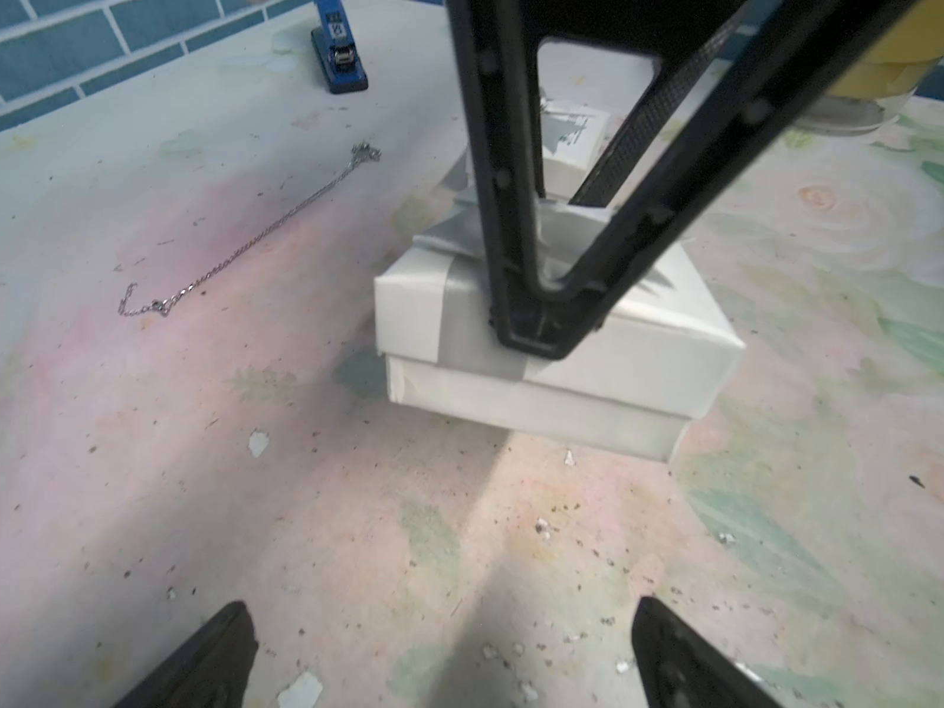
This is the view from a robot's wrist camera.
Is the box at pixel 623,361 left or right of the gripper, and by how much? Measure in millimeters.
Right 40 mm.
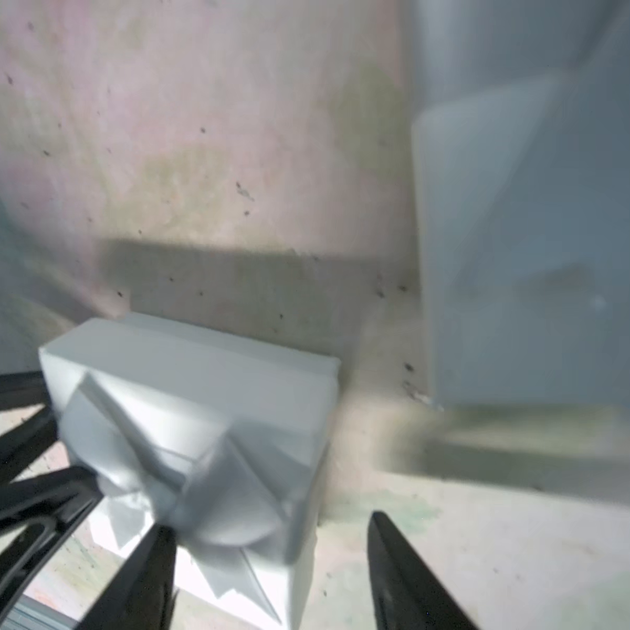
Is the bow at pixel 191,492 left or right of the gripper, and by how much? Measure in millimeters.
Left 17 mm.
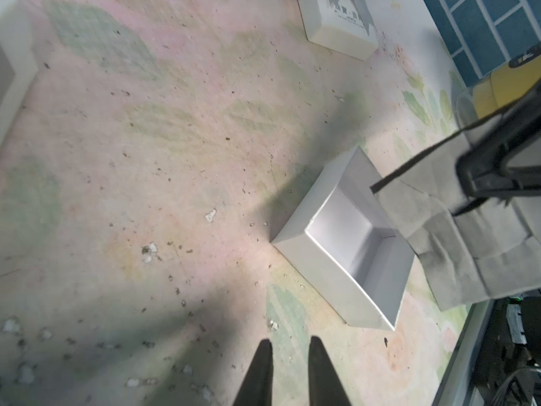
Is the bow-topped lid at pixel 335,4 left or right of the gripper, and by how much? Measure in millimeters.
Right 37 mm.
